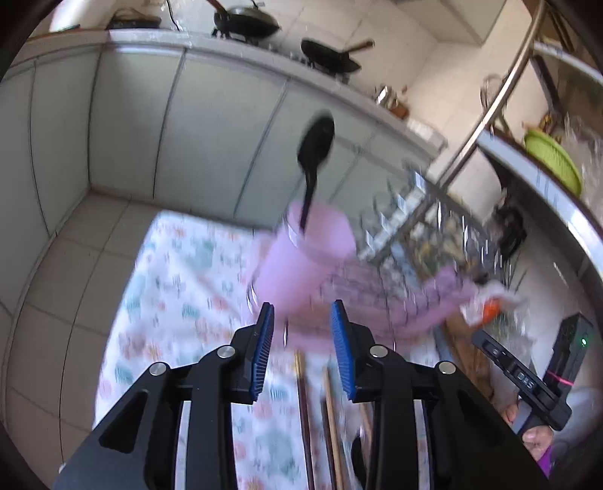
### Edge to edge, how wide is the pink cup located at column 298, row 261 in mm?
54

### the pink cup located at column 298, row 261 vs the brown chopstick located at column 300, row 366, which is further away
brown chopstick

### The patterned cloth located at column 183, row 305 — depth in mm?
239

